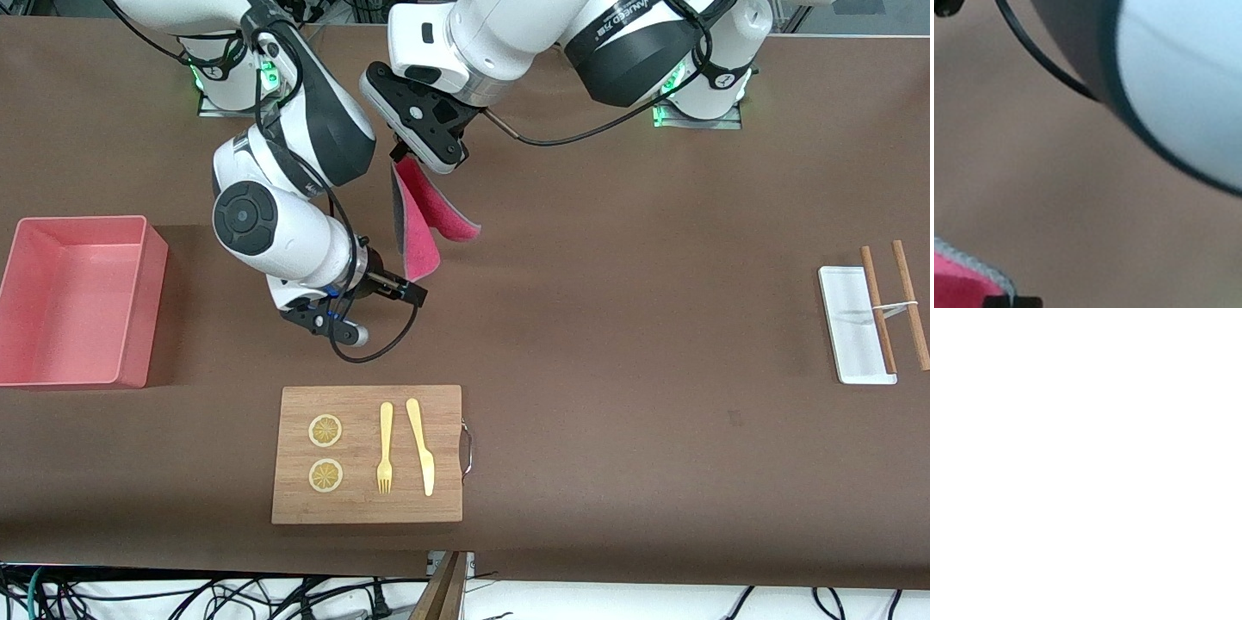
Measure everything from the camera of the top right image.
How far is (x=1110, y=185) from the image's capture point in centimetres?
67.6

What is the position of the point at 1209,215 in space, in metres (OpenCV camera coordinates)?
(0.144, 0.071, 0.737)

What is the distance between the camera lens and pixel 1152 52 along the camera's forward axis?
10.3 cm

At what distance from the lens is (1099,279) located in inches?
25.91

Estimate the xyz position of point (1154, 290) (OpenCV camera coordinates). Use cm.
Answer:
(7.2, 14.9, 68.9)

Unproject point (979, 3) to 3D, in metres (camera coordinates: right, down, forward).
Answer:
(-0.115, -0.160, 0.624)

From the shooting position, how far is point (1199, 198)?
73.2cm

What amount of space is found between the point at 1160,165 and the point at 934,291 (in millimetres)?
543

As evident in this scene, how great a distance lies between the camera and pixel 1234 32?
0.314ft

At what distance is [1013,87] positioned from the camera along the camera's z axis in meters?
0.633

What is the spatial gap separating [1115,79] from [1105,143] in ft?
1.868

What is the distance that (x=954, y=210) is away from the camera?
59.0cm

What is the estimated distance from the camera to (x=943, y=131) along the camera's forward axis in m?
0.593

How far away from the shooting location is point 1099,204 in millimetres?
667
